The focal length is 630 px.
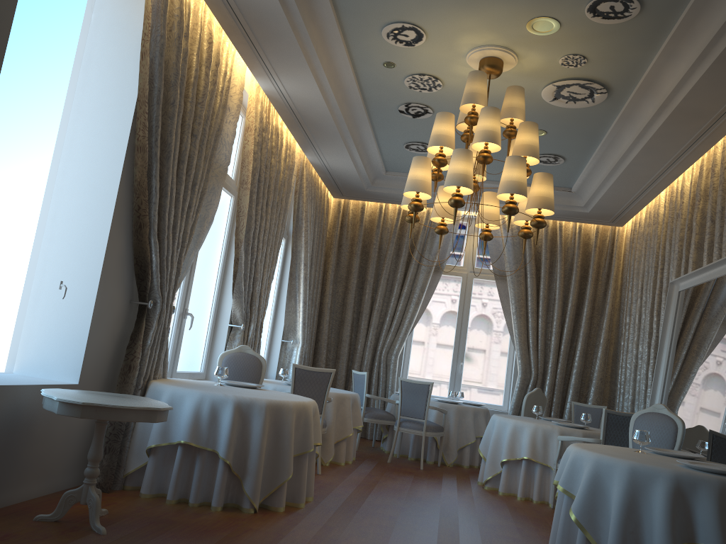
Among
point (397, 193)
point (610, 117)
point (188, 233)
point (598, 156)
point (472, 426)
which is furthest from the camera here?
point (397, 193)

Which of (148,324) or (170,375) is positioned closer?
(148,324)

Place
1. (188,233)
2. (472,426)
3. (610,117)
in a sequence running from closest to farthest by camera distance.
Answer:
(188,233) < (610,117) < (472,426)

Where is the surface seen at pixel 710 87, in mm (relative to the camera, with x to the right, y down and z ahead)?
(3099, -1649, 5614)

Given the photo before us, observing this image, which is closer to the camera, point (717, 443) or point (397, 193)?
point (717, 443)

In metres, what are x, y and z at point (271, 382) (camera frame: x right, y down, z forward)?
(-1.10, 1.33, 7.54)

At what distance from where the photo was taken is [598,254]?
10.5 m

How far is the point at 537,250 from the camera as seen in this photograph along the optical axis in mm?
10806

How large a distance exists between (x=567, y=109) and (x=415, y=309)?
179 inches

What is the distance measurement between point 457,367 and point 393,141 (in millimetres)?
4255

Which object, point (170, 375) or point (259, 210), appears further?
point (259, 210)

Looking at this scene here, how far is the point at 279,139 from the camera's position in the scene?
8.16 metres

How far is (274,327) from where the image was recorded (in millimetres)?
9842

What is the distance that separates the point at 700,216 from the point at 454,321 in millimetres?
10452

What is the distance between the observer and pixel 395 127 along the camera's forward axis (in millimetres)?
8274

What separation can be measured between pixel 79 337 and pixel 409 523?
2928 mm

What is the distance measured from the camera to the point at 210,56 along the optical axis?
18.9 feet

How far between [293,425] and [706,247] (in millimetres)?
4922

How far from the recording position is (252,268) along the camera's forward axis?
751cm

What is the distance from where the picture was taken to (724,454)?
511cm

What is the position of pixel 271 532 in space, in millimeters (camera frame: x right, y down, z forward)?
(-615, 1760, 4246)

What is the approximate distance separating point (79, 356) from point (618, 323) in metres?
8.57

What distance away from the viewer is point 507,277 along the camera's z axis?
10559 millimetres
